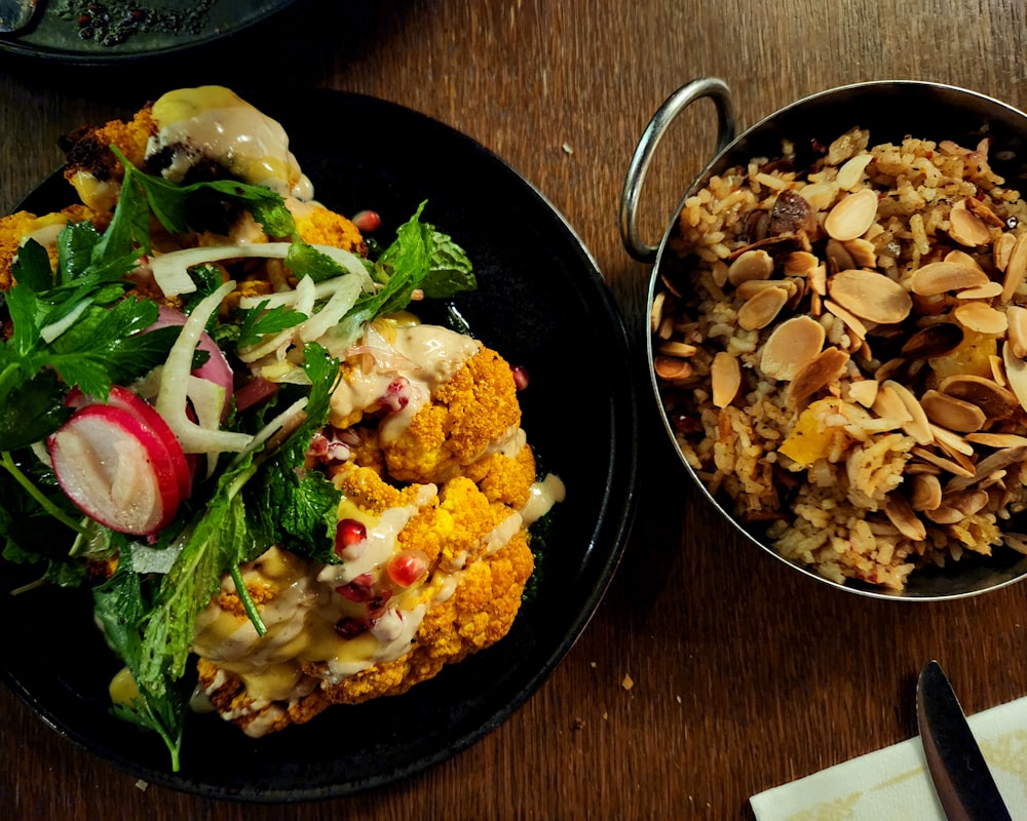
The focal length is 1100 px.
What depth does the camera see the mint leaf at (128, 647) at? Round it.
Approx. 30 cm

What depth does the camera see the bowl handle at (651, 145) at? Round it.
Approx. 31 cm

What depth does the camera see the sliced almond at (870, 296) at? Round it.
Approx. 32 cm

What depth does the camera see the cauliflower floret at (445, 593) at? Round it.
Approx. 32 cm

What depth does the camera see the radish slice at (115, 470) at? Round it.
Approx. 28 cm

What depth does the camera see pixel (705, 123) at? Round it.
Approx. 38 cm

